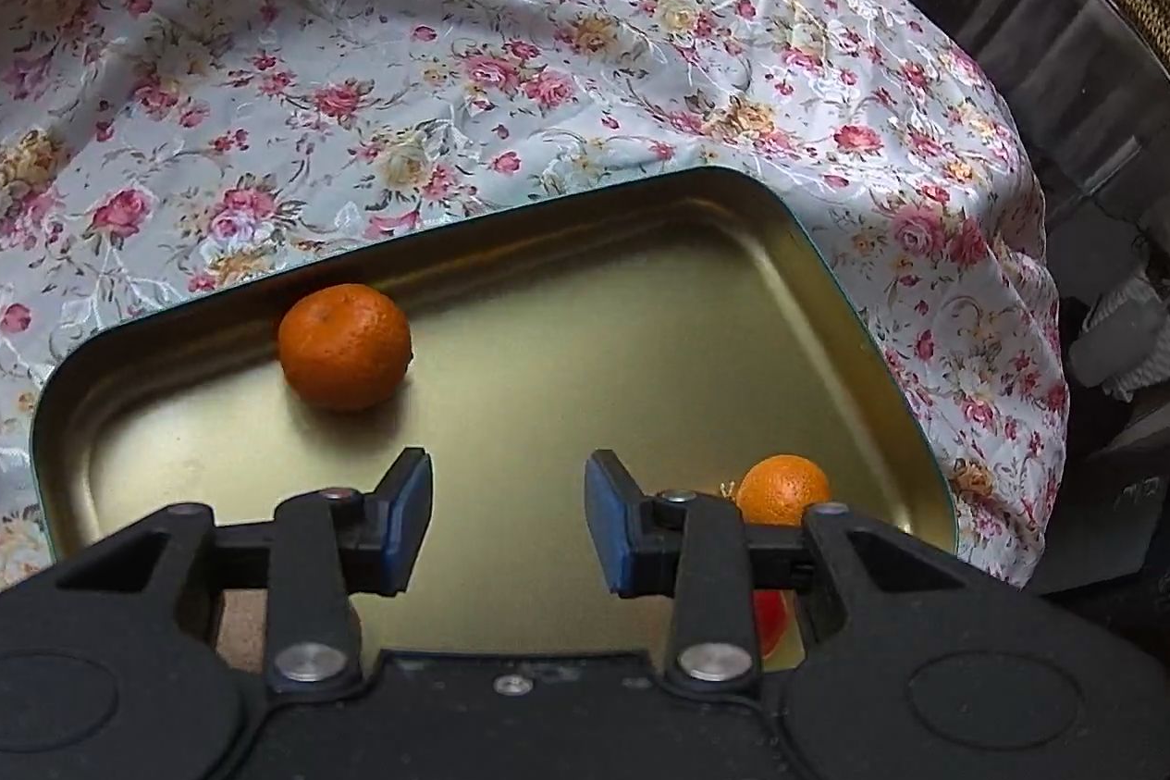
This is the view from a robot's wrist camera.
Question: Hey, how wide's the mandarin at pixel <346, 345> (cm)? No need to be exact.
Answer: Around 4 centimetres across.

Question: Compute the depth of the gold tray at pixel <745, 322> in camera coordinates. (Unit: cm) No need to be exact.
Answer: It's 28 centimetres away.

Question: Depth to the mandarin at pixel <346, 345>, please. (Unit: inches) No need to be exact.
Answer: It's roughly 8 inches from the lens.

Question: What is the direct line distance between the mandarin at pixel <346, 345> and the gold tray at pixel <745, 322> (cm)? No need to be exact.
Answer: It comes to 17 centimetres.

